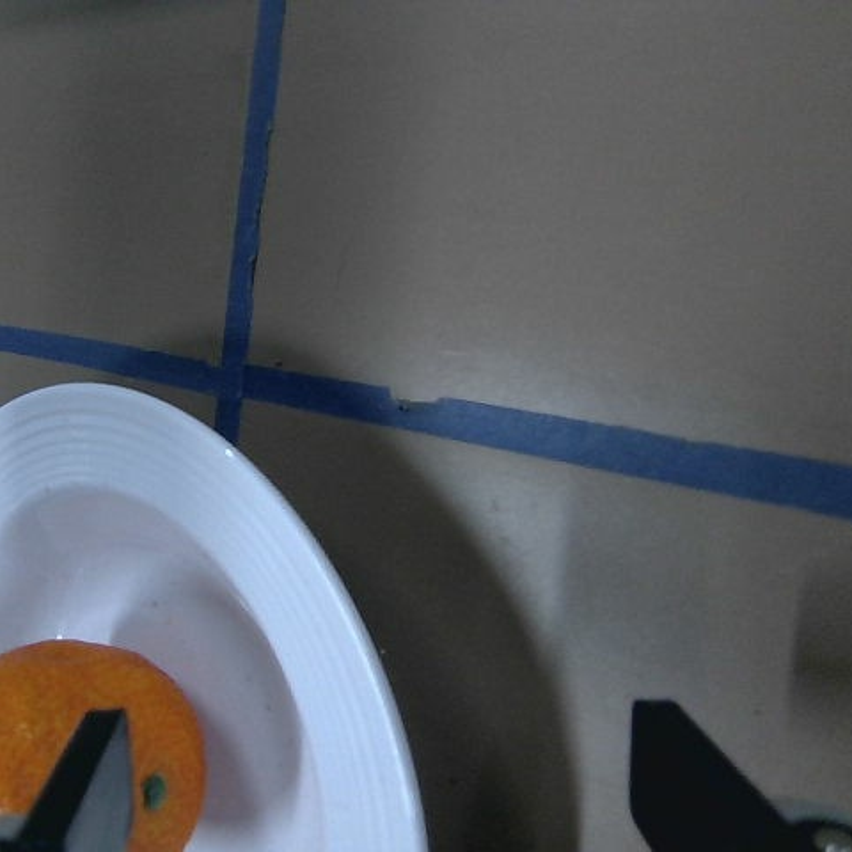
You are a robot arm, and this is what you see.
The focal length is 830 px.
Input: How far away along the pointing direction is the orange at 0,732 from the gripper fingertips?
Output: 4.3 cm
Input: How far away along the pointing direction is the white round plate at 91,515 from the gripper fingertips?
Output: 9.0 cm
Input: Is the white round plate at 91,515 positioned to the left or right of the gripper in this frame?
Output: left
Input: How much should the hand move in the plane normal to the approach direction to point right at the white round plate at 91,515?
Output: left 7.9 cm, then up 2.1 cm
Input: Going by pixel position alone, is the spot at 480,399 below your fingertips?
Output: no
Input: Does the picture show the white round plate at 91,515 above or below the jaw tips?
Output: above
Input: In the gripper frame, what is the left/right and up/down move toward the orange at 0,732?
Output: left 9.0 cm, then down 2.4 cm
